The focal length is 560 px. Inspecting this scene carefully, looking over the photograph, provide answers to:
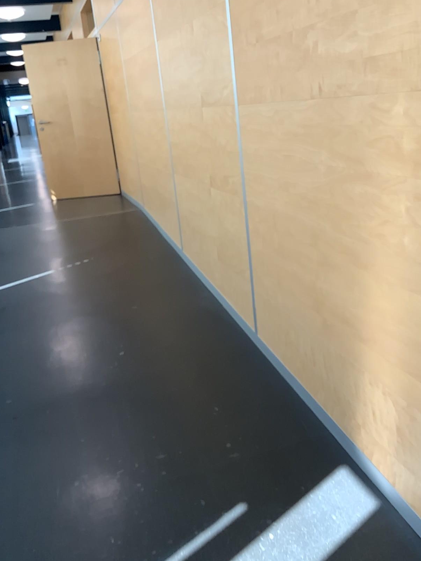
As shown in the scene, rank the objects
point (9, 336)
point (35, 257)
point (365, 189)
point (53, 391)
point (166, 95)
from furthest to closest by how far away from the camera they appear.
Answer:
point (35, 257), point (166, 95), point (9, 336), point (53, 391), point (365, 189)

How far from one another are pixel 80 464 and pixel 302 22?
1.98 m

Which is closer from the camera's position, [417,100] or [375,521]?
[417,100]

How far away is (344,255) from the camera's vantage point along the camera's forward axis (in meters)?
2.08

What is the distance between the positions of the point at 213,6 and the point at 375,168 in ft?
5.37

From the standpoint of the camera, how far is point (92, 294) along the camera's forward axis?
4.14 m

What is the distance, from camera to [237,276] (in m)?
3.36

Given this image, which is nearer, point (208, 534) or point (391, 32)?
point (391, 32)

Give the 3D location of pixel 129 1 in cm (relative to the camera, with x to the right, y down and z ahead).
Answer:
(-72, -247, 488)

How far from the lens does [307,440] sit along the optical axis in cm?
244

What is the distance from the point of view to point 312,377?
8.45 ft

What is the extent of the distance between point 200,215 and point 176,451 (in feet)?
6.16

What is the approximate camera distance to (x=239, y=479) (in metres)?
2.26

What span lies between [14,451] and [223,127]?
197 cm

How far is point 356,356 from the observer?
213cm

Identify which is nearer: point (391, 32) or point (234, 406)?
point (391, 32)

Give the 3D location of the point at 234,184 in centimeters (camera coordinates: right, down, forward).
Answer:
(13, -53, 309)

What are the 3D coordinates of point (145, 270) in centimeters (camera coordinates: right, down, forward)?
(-52, -8, 451)

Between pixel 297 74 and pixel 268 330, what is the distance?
1.39m

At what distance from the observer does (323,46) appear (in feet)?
6.27

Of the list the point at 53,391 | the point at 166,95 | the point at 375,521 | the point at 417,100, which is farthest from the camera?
the point at 166,95

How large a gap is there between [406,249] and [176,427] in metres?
1.40

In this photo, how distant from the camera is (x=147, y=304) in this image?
3905mm
